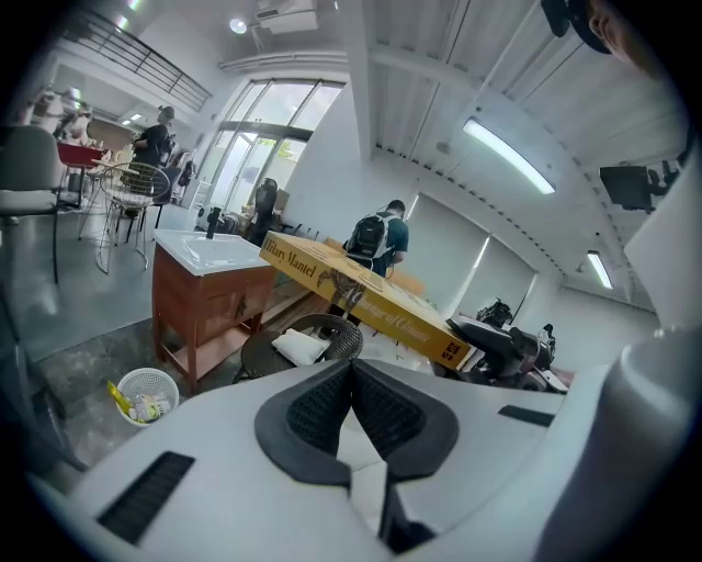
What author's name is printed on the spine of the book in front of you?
The spine reads Hilary Mantel.

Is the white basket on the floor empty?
No, it has items in it.

What's the distance to the book near (361,293) from the camera position? Measure in feet.
0.5 ft.

The spot at (466,321) vs the spot at (233,316): is the first one nearer the camera? (yes/no)
Yes.

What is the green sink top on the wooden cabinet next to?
The sink top is white, not green, and it's next to a dark woven chair.

